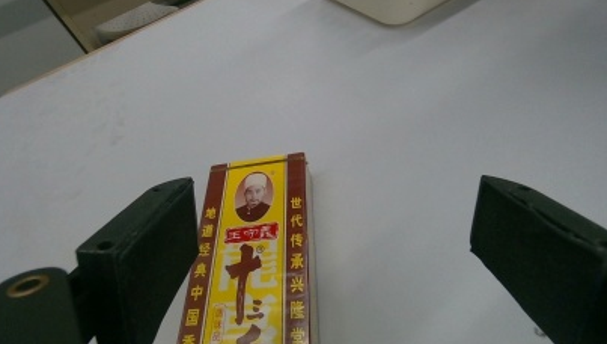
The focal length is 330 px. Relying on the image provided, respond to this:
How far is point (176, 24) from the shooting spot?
1.267 feet

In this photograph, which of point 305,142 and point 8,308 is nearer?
point 8,308

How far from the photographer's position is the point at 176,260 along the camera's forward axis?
8.3cm

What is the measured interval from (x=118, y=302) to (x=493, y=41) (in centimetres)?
30.0

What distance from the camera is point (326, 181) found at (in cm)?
20.6

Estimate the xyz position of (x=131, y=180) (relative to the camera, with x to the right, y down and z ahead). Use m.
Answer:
(-0.128, 0.006, 0.240)

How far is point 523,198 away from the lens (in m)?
0.08

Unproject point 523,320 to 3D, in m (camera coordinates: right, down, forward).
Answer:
(0.095, 0.065, 0.142)

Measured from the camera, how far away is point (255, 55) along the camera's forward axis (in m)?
0.31

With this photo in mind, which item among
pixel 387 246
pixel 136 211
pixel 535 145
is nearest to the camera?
pixel 136 211

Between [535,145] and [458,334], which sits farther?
[535,145]

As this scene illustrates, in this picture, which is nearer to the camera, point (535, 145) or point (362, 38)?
point (535, 145)

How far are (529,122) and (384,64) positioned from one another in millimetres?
113

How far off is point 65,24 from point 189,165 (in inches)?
49.63

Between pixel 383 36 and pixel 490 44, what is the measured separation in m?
0.09

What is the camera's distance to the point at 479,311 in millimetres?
146

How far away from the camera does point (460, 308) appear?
14.9cm

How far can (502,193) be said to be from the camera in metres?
0.08

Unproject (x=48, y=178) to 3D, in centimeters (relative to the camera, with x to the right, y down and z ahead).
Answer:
(-20.5, 0.5, 25.9)

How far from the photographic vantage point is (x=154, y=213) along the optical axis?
74 millimetres

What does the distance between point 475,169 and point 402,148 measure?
0.04 m

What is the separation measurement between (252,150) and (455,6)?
0.754 ft

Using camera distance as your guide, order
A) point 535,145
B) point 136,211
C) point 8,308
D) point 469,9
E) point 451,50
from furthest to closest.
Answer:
point 469,9 > point 451,50 > point 535,145 > point 136,211 > point 8,308
